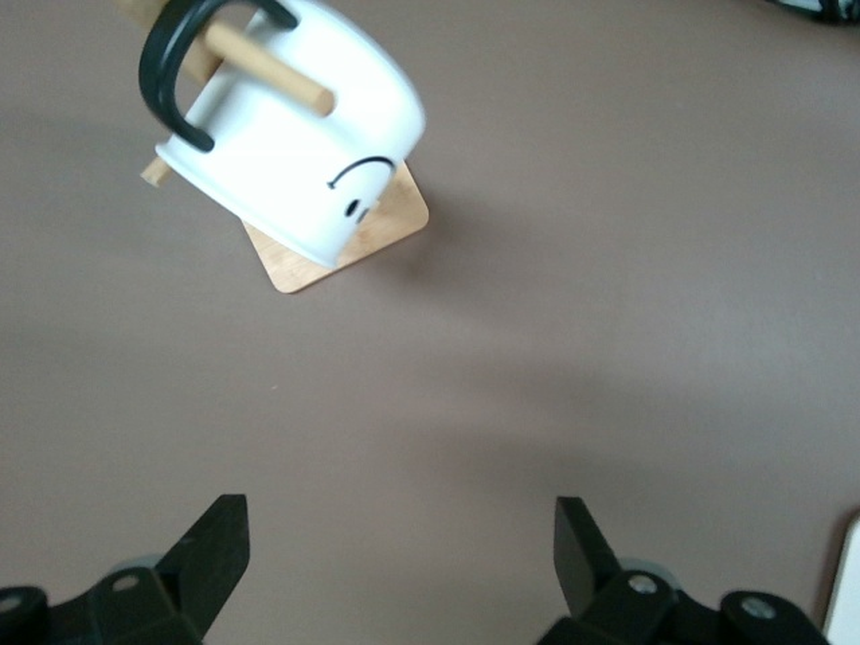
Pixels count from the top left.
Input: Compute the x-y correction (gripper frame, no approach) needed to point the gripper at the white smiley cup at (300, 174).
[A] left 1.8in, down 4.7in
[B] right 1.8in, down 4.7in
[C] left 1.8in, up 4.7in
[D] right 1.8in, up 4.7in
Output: [C] left 1.8in, up 4.7in
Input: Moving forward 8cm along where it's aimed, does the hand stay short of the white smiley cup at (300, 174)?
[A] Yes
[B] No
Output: [B] No
